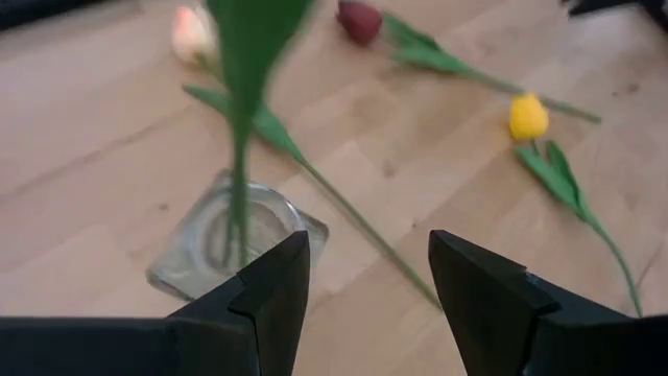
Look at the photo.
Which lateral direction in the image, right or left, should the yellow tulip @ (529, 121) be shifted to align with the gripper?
Left
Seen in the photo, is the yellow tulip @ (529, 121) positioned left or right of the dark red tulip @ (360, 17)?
Right
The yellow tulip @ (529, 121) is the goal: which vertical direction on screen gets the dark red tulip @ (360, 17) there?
Down
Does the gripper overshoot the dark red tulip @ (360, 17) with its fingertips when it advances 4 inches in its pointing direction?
Nope
